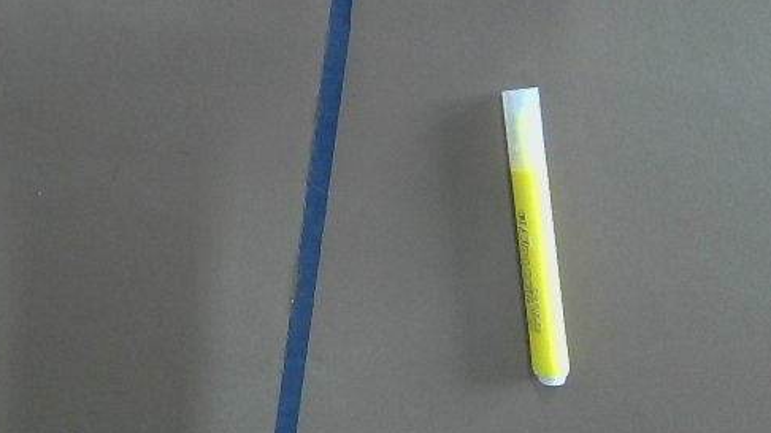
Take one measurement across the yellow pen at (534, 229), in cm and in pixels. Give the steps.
Physical size ≈ 13.4 cm
Edges: (519, 89), (552, 384)
Size in pixels = √((552 − 519)² + (384 − 89)²) = 297 px
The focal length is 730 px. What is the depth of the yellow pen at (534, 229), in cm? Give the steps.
Depth = focal length × physical size ÷ size in pixels = 730 × 13.4 ÷ 297 = 32.9 cm
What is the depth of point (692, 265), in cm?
33.3
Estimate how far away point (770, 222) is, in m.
0.331
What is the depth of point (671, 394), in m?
0.336
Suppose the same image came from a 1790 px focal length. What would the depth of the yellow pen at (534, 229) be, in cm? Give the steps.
Depth = focal length × physical size ÷ size in pixels = 1790 × 13.4 ÷ 297 = 80.8 cm
